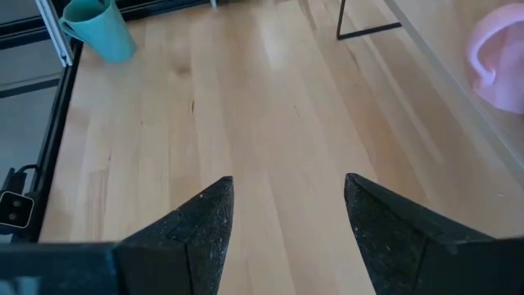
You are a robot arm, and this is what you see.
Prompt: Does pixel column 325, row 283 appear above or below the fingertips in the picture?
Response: below

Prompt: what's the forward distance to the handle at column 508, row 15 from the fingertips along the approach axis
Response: 8 cm

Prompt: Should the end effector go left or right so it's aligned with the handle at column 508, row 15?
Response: right

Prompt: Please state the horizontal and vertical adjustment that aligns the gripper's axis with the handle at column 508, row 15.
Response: right: 14 cm; up: 7 cm

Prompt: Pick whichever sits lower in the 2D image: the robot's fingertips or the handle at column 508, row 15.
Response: the robot's fingertips

